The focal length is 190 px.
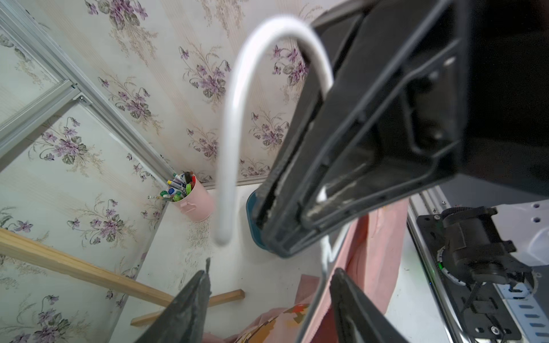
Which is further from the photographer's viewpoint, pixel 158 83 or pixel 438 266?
pixel 158 83

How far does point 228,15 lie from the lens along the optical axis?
0.377m

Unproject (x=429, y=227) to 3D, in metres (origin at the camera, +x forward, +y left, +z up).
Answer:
(0.413, -0.340, -0.118)

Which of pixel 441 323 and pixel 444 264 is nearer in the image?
pixel 441 323

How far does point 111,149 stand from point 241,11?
498 mm

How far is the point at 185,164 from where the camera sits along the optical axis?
0.698m

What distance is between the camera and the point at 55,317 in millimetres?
402

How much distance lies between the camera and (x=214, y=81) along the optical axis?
47.5 centimetres

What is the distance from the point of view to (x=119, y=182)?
562mm

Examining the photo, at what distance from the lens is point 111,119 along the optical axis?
53.5cm

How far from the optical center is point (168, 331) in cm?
6.0

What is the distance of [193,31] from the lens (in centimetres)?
39.9

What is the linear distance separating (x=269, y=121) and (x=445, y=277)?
1.628ft

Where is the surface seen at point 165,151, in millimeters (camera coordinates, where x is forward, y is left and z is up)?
(658, 363, 55)

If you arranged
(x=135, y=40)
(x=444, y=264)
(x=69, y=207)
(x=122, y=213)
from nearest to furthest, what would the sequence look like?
1. (x=444, y=264)
2. (x=135, y=40)
3. (x=69, y=207)
4. (x=122, y=213)

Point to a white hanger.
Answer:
(237,119)

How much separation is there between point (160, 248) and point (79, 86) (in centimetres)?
44.6

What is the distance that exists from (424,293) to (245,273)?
36.6 cm
